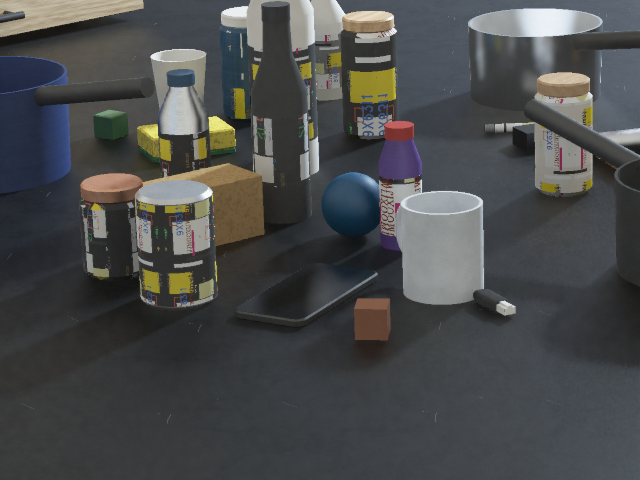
How far does the camera sit from the can near [176, 244]? Reply in plain English. Answer: Its depth is about 2.14 meters.
Distance of the jar near [369, 73] from the lens? Reply in plain English. Answer: It's 2.71 meters away.
depth of point [51, 162]
Reply in plain English. Answer: That's 2.60 meters.
Okay, the plug near [493, 302] versus point [224, 148]: which one's closer to the camera? Reply in plain English. Answer: The plug near [493, 302] is the nearer one.
